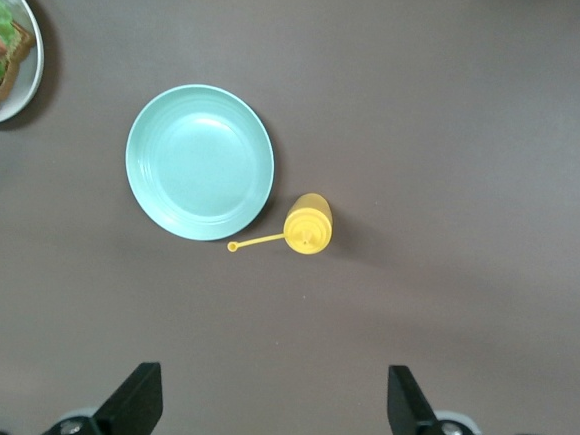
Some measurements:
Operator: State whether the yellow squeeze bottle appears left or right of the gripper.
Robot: Right.
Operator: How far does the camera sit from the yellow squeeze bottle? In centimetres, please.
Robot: 37.8 centimetres.
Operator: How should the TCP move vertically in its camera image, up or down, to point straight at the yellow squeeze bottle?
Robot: Up.
